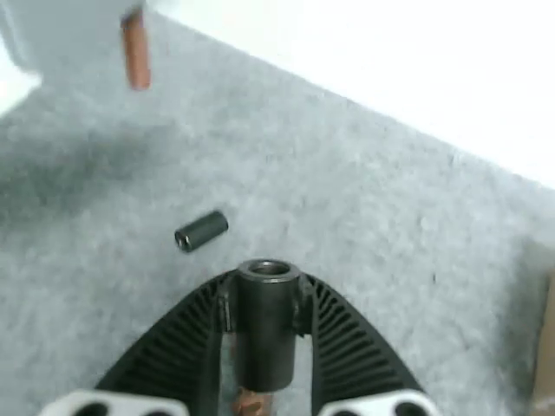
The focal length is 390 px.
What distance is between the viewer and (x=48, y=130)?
1.123 ft

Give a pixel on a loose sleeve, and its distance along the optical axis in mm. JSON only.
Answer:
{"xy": [201, 230], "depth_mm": 262}

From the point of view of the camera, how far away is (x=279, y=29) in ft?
1.694

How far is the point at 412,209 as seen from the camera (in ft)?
1.114

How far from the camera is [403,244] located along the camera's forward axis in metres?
0.302

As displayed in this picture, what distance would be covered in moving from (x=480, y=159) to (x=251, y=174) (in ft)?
0.857

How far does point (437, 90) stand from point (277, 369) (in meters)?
0.399

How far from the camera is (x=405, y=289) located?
0.875ft

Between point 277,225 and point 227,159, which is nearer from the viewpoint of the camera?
point 277,225

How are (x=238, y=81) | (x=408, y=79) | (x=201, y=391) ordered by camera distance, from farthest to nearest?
(x=238, y=81)
(x=408, y=79)
(x=201, y=391)

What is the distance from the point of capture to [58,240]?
9.95 inches

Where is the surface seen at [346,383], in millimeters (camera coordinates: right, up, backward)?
(12, -37, -83)

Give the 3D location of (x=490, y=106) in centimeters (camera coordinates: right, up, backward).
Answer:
(21.0, 10.7, -40.8)

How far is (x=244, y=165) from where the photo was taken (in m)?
0.349

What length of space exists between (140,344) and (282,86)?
0.450m

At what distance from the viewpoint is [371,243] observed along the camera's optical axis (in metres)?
0.298

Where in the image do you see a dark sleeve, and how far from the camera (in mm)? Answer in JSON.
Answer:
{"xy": [263, 334], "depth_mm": 114}

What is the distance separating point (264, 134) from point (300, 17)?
192mm

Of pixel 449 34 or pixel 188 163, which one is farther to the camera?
pixel 449 34
